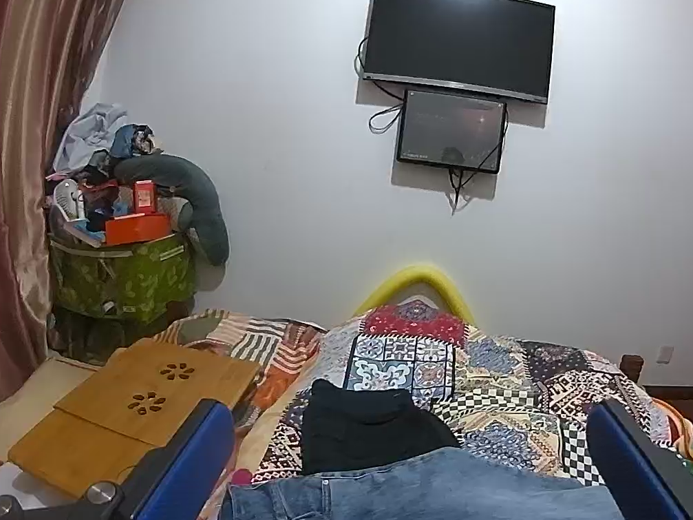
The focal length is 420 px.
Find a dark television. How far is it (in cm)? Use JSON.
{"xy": [457, 39], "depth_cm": 141.9}
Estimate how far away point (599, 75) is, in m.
1.49
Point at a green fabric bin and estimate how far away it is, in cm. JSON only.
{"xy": [122, 277], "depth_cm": 127.3}
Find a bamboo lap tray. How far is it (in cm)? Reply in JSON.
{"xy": [141, 416], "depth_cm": 61.6}
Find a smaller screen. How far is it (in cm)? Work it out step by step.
Position in the image: (452, 131)
Opposite edges: (398, 125), (503, 141)
Size in pixels = sqrt((503 - 398)^2 + (141 - 125)^2) = 106 px
Physical size ≈ 39.8 cm
Distance from the camera = focal length * physical size / size in pixels = 420 * 39.8 / 106 = 157.7 cm
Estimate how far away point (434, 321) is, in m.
0.99
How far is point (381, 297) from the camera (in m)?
1.74
